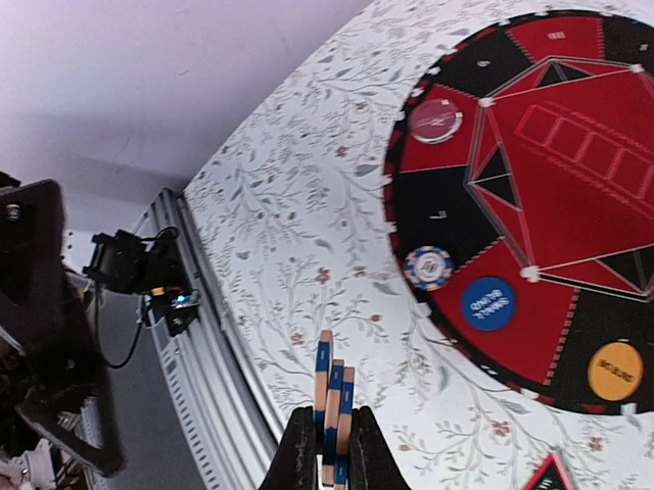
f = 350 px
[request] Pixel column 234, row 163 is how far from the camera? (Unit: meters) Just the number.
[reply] 0.554
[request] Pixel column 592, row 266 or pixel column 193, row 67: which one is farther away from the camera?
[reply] pixel column 193, row 67
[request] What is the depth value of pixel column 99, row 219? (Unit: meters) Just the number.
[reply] 0.630
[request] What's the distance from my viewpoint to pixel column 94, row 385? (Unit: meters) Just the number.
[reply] 0.153
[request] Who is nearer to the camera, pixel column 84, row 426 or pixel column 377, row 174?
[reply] pixel column 377, row 174
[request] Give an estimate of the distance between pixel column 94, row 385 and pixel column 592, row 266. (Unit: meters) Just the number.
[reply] 0.377
